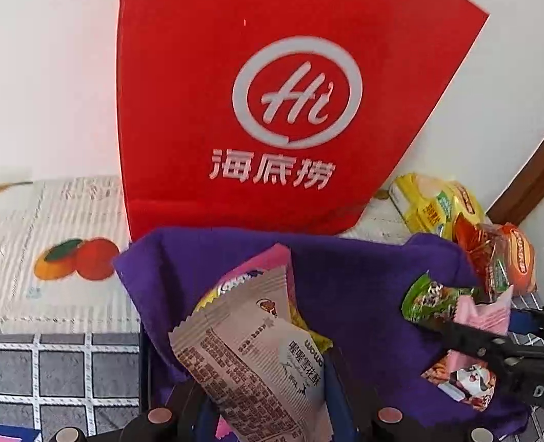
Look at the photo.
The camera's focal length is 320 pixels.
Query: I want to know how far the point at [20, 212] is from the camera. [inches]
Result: about 10.0 inches
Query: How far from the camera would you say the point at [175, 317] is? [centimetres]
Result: about 20.4 centimetres
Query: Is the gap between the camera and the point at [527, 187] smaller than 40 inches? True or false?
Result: true
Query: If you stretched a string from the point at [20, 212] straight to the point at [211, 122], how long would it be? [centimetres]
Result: about 23.4 centimetres
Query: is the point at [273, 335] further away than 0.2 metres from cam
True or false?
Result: false
